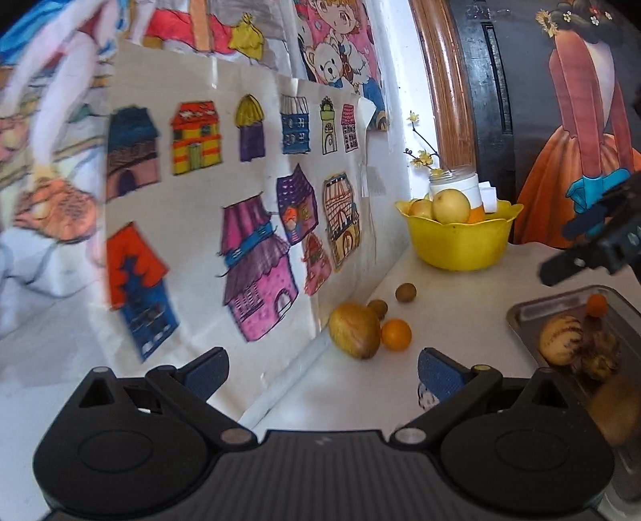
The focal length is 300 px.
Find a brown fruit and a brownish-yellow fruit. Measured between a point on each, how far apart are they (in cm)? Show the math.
Brown fruit: at (406, 291), depth ≈ 39.3 cm
Brownish-yellow fruit: at (355, 326), depth ≈ 29.7 cm
Difference across the image ≈ 8.6 cm
Depth difference = 39.3 − 29.7 = 9.6 cm
Distance = √(difference across the image² + depth difference²) = √(8.6² + 9.6²) = 12.9 cm
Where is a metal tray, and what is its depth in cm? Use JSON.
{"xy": [526, 319], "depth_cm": 30.5}
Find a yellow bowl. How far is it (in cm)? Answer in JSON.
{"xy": [448, 247], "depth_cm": 41.1}
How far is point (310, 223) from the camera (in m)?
0.283
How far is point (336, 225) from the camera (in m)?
0.327
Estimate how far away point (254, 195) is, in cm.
22.1
